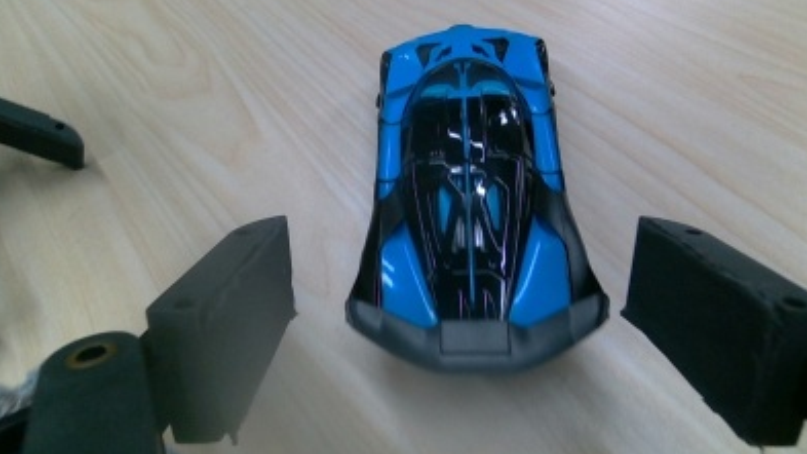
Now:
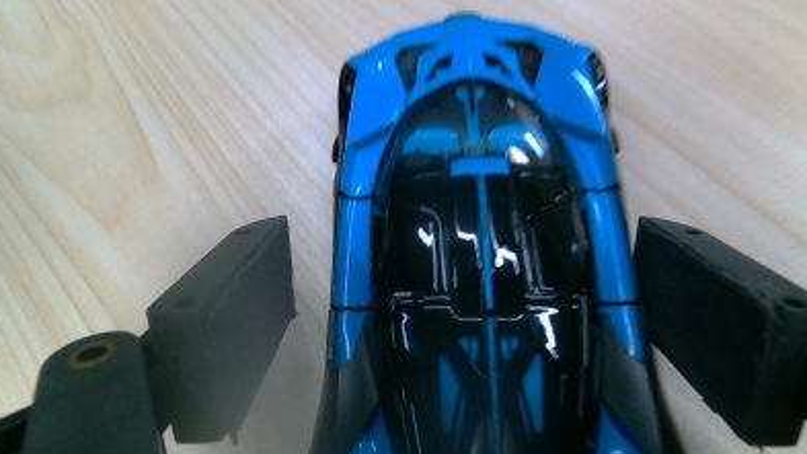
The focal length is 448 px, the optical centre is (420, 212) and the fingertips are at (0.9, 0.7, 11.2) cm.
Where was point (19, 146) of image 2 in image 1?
[165, 120]
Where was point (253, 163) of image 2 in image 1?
[321, 123]
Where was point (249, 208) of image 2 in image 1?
[319, 149]
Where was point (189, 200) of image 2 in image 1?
[279, 146]
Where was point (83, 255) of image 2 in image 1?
[210, 180]
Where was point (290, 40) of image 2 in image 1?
[345, 50]
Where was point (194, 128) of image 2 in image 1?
[281, 105]
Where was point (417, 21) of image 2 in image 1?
[431, 34]
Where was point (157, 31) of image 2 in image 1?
[254, 49]
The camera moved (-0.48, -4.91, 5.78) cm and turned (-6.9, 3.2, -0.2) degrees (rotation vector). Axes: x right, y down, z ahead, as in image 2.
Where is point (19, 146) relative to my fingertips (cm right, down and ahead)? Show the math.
In image 1: (165, 120)
Lens distortion: small
Corrected for the turn = (165, 120) rotated by (6.9, -3.2, 0.2) degrees = (122, 57)
Disparity in x = 122 - 19 = 103 px
Pixels from centre = 122 - 420 = -298 px
Depth = (focal length * move right - pixels from centre * move ahead) / disparity = (448 * (-0.48) - (-298) * 5.78) / 103 = (-215.04 - (-1722.44)) / 103 = 1507.4 / 103 = 14.6 cm
Right of the camera = (x - centre x) * depth / focal length = (19 - 420) * 14.6 / 448 = -13.1 cm
Down from the camera = (y - centre y) * depth / focal length = (146 - 212) * 14.6 / 448 = -2.2 cm
Offset = (right, down, depth) - fingertips = (-13.1, -2.2, 14.6) - (0.9, 0.7, 11.2) = (-14.0, -2.9, 3.4) cm
Would the fingertips close on that exact spot? no
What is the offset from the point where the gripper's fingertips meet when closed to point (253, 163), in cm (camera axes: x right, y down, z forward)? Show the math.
In image 1: (321, 123)
Lens distortion: small
Corrected for the turn = (321, 123) rotated by (6.9, -3.2, 0.2) degrees = (291, 63)
Disparity in y = 63 - 163 = -100 px
Pixels from centre = 63 - 212 = -149 px
Depth = (focal length * move down - pixels from centre * move ahead) / disparity = (448 * (-4.91) - (-149) * 5.78) / (-100) = (-2199.68 - (-861.22)) / (-100) = -1338.46 / (-100) = 13.4 cm
Right of the camera = (x - centre x) * depth / focal length = (253 - 420) * 13.4 / 448 = -5.0 cm
Down from the camera = (y - centre y) * depth / focal length = (163 - 212) * 13.4 / 448 = -1.5 cm
Offset = (right, down, depth) - fingertips = (-5.0, -1.5, 13.4) - (0.9, 0.7, 11.2) = (-5.9, -2.2, 2.2) cm
Would the fingertips close on that exact spot? no
